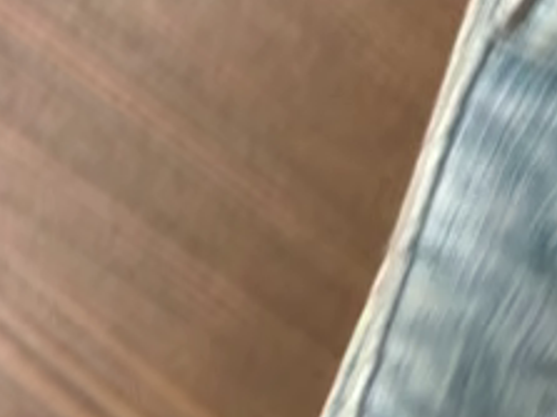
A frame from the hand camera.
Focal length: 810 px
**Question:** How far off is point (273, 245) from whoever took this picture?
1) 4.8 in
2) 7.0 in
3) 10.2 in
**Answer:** 2) 7.0 in

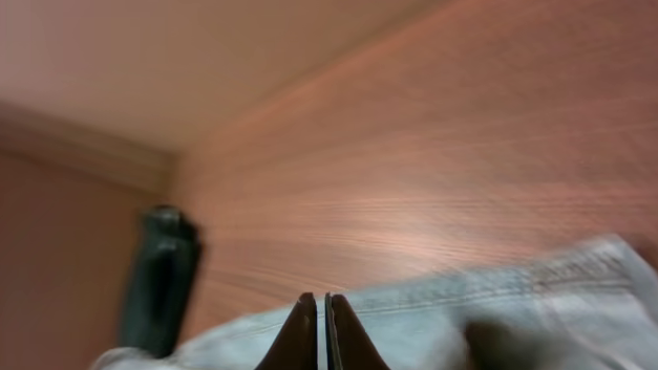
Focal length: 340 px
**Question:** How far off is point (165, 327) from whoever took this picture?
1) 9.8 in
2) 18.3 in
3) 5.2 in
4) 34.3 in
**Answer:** 2) 18.3 in

